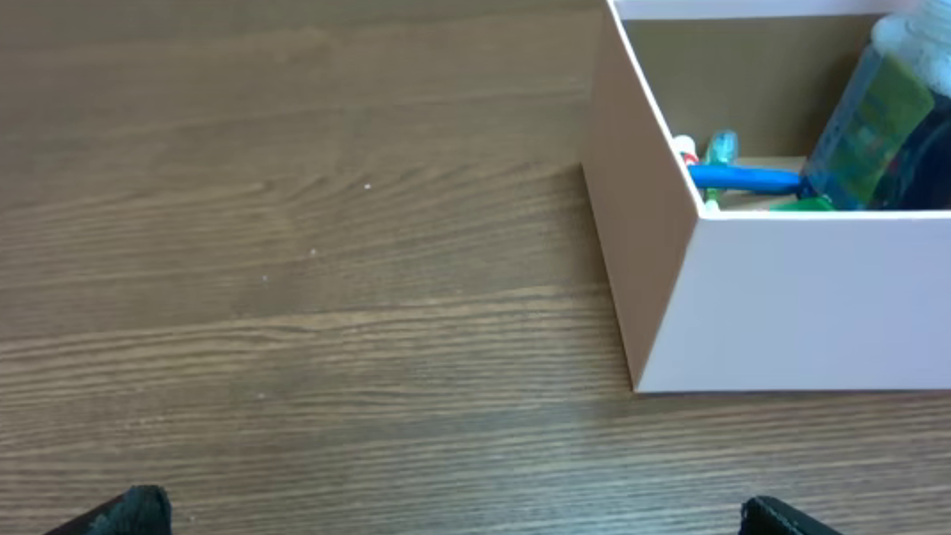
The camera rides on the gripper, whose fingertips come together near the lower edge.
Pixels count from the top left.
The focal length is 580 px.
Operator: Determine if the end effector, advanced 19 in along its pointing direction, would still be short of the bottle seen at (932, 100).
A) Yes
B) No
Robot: B
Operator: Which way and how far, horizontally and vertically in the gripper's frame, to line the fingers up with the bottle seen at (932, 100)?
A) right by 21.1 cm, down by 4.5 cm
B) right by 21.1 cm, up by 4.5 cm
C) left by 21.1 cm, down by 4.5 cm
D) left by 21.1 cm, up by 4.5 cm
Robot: B
